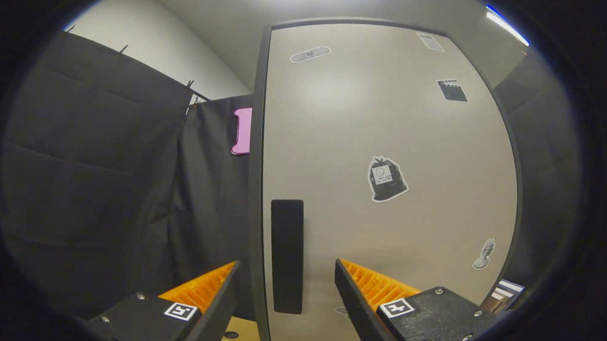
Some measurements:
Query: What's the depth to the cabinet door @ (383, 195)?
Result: 177 millimetres
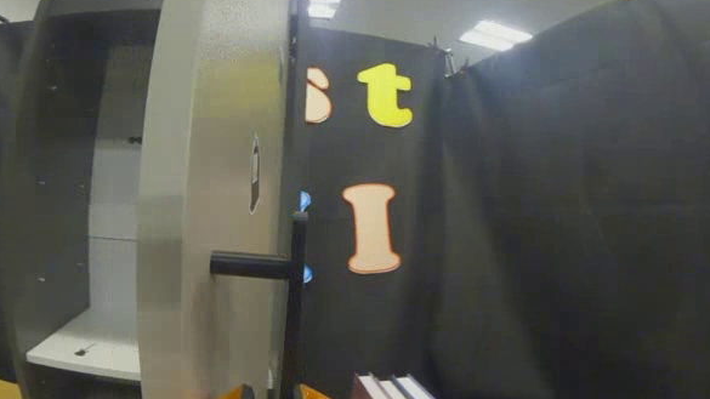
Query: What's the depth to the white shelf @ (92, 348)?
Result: 448 millimetres
